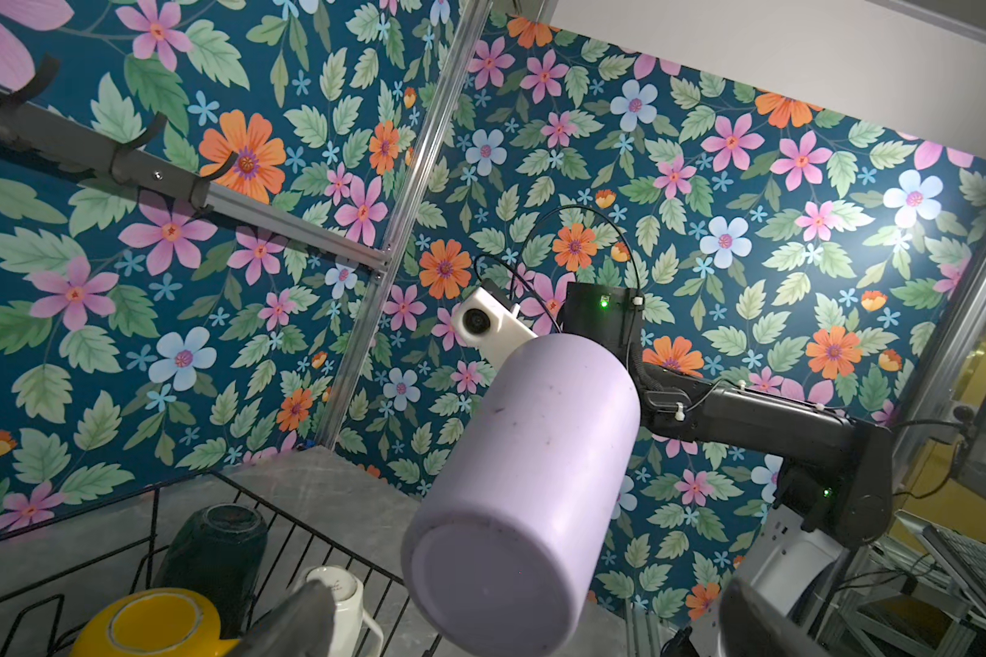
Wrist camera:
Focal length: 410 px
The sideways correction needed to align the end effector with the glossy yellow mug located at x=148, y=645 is 26.4 centimetres left.
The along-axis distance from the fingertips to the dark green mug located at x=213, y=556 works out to 18.9 centimetres.
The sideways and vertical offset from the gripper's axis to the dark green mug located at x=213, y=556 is 28.2 centimetres left and 21.4 centimetres down.
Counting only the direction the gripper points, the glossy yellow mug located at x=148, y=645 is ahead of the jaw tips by 10.7 centimetres.
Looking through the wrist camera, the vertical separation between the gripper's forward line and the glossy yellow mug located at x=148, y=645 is 19.8 centimetres down.
